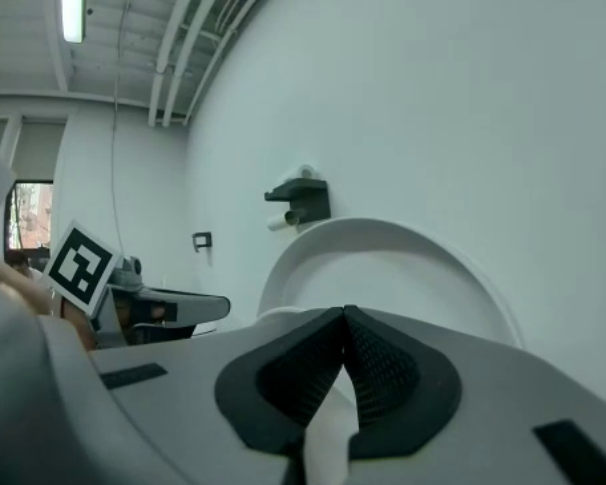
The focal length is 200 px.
Pixel column 354, row 116 is at a depth of 40.2 centimetres.
Pixel column 225, row 173 and pixel column 323, row 245 differ in depth, and the closer of them is pixel column 323, row 245.
In this image, the depth of pixel column 340, row 39 is roughly 39.4 centimetres.
Out of pixel column 203, row 84 and pixel column 226, row 269, the one further from the camera is pixel column 203, row 84.
